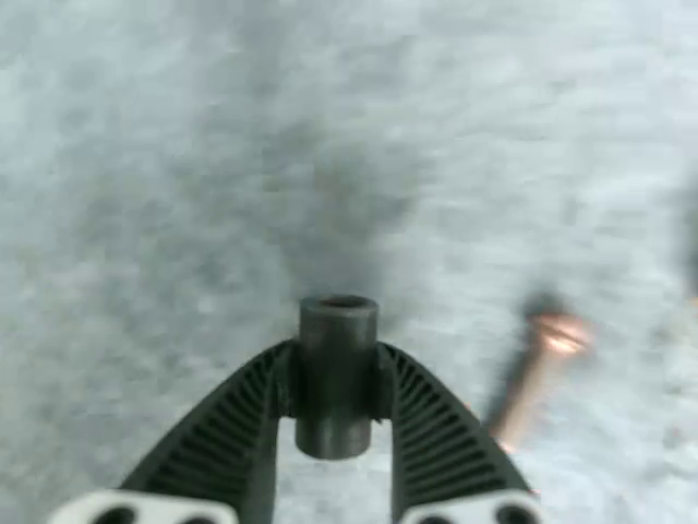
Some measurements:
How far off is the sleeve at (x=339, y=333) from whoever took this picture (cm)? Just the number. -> 11.4
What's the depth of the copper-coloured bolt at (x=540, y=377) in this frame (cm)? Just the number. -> 16.2
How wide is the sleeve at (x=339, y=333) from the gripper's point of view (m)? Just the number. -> 0.018
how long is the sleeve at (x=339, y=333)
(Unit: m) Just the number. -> 0.039
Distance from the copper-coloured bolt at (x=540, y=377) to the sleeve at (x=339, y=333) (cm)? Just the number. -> 8.3
